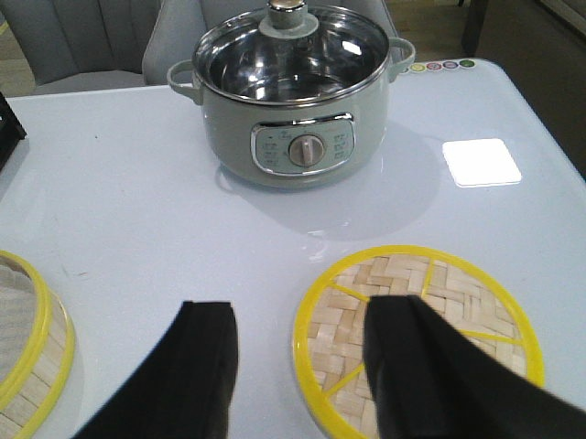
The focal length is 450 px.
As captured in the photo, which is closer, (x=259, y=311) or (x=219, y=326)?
(x=219, y=326)

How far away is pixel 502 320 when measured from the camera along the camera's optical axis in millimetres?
418

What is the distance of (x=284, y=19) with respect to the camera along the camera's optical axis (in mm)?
513

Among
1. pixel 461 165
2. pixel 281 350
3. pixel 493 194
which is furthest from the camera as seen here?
pixel 461 165

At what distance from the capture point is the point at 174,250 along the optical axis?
1.738 ft

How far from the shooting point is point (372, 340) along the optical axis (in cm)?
10.0

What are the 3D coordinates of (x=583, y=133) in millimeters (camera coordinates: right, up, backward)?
(721, 184, -1117)

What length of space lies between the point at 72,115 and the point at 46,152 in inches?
3.60

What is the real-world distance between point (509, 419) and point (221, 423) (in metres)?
0.05

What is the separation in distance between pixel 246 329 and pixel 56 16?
126.8cm

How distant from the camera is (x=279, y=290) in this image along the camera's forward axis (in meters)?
0.48

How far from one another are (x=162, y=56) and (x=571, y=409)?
2.844ft

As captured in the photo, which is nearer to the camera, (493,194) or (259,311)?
(259,311)

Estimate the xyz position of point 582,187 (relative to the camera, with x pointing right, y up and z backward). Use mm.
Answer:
(362, 27, -562)

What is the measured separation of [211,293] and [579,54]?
111.2 centimetres

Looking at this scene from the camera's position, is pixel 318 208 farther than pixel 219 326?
Yes

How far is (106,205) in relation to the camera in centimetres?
58.8

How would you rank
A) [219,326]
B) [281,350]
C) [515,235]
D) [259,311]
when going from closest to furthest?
[219,326]
[281,350]
[259,311]
[515,235]

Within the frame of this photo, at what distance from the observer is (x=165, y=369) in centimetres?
8.3

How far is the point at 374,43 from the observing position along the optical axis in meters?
0.56

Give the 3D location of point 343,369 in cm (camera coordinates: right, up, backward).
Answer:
(4.7, -13.9, -39.3)

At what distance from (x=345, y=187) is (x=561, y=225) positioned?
253 millimetres

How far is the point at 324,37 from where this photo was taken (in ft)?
1.91
